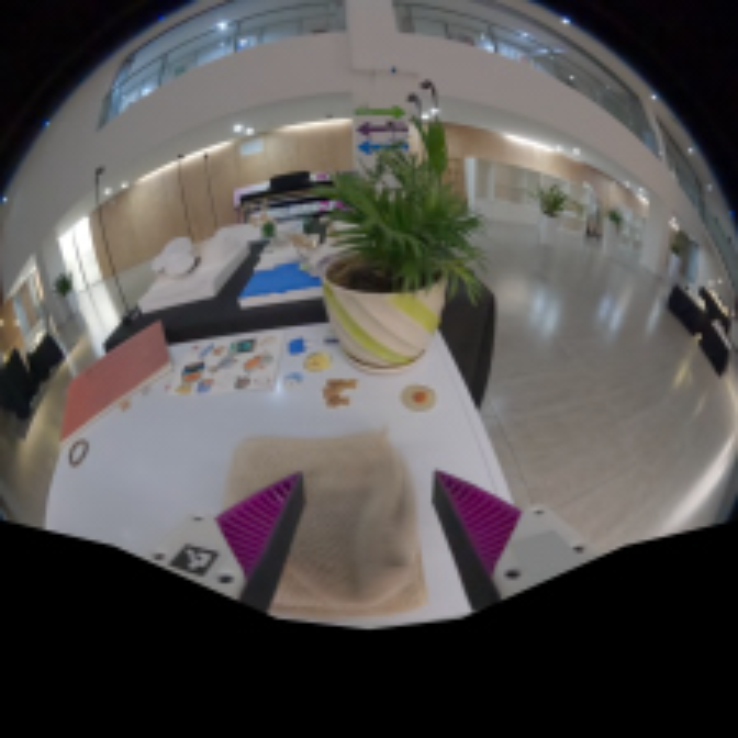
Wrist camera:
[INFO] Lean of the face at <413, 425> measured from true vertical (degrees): 90 degrees
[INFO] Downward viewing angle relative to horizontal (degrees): 39 degrees
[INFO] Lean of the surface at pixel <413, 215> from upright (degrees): 19 degrees
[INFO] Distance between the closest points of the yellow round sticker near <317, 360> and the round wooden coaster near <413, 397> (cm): 13.0 centimetres
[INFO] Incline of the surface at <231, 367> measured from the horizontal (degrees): 1 degree
